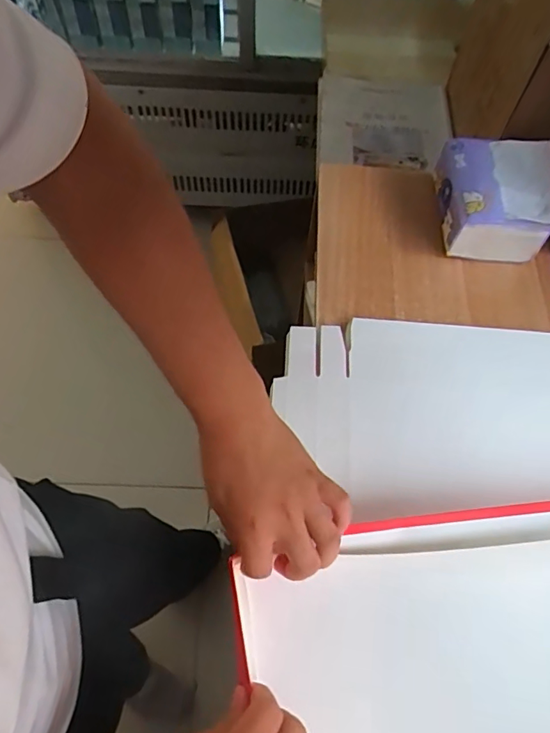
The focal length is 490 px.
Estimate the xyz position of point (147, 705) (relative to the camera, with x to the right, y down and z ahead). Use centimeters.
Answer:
(-25.2, 67.0, 95.3)

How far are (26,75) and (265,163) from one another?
4.221 ft

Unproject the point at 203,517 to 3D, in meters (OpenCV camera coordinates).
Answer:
(-0.171, 0.363, 1.174)

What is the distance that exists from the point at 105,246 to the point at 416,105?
0.744 metres

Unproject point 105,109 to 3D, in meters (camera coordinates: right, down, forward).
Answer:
(-0.092, -0.139, 0.271)

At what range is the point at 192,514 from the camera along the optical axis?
1.169 metres

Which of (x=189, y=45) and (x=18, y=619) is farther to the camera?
(x=189, y=45)

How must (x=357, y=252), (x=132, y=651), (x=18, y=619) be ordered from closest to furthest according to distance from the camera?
(x=18, y=619), (x=357, y=252), (x=132, y=651)

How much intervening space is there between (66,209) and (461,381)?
364mm

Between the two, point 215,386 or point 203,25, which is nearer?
point 215,386

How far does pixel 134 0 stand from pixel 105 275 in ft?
4.820

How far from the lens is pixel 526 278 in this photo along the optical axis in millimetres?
557

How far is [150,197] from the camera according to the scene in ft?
0.921

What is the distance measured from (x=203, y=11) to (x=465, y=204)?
1279 millimetres

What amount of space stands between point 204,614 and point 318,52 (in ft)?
4.722

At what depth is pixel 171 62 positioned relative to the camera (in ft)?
4.041

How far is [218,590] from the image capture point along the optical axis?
1094 millimetres

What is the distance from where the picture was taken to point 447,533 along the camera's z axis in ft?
1.222

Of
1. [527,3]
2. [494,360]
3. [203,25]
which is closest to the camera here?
[494,360]

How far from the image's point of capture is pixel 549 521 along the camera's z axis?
0.373m

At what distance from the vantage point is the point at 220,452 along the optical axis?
322 mm

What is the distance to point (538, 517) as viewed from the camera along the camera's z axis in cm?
37.4

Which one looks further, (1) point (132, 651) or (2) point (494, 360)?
(1) point (132, 651)
